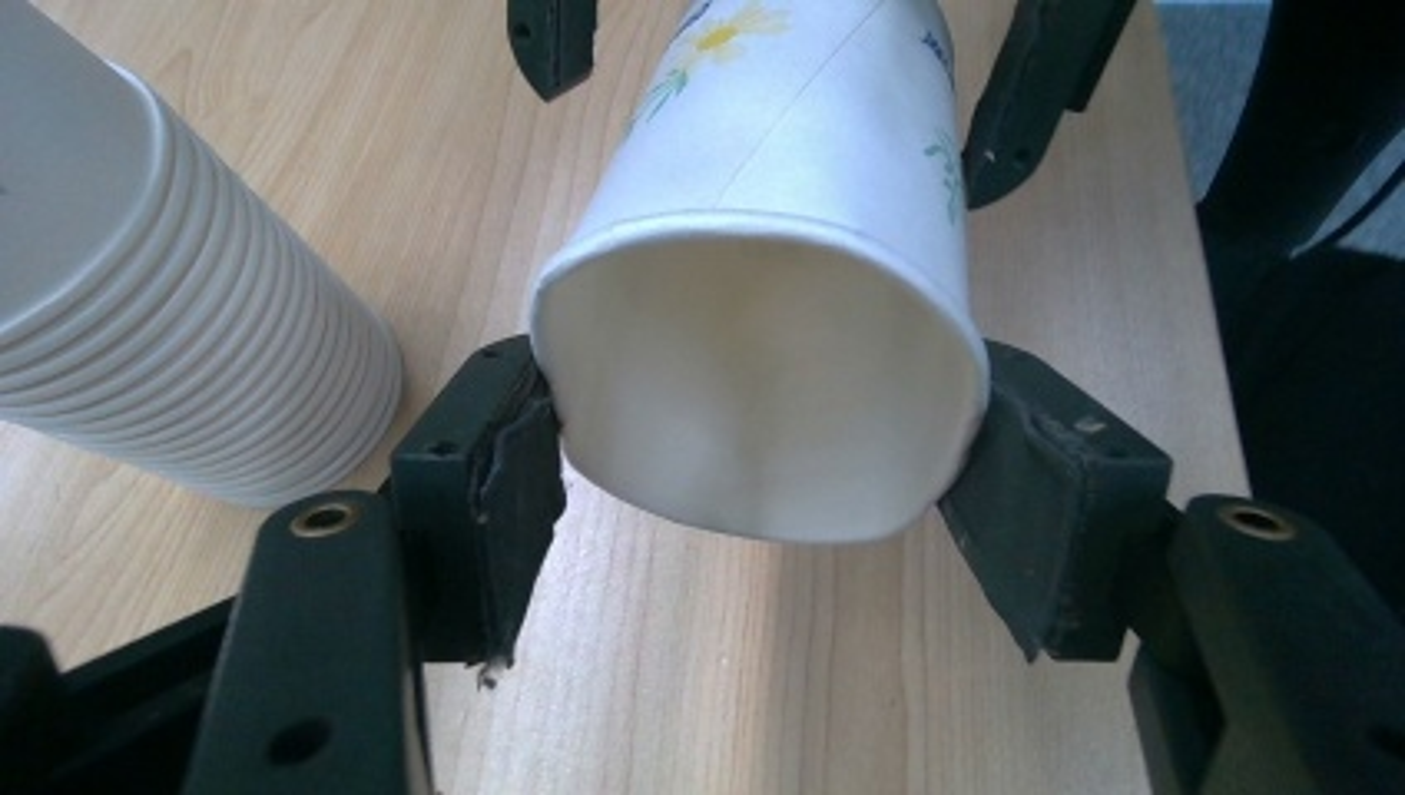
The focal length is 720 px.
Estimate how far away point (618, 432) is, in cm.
9.7
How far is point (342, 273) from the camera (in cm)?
24.6
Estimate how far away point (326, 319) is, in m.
0.187
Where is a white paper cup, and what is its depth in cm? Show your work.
Position in the image: (757, 346)
Endpoints: (545, 271), (962, 271)
Span in pixels = 962 - 545 = 417 px
Physical span ≈ 4.6 cm
Distance = focal length * physical span / span in pixels = 720 * 4.6 / 417 = 7.9 cm
